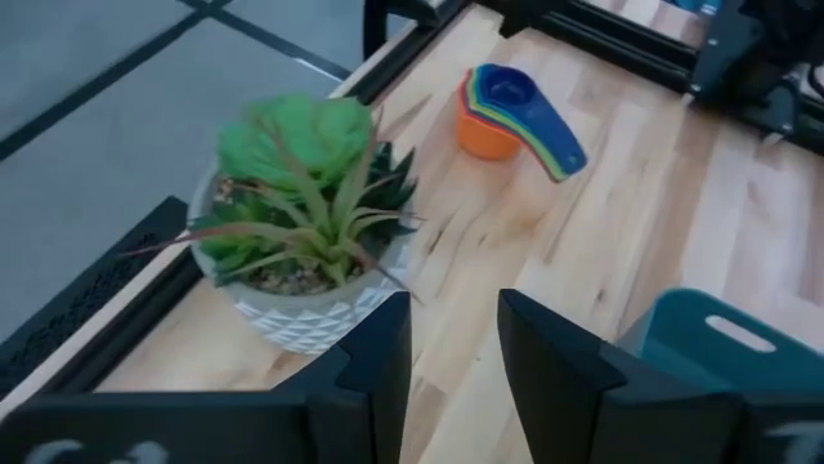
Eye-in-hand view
How big is the gap between the gripper tips and the plant seen at <303, 221>?
(A) 11.6 cm (B) 44.1 cm (C) 22.6 cm
=> A
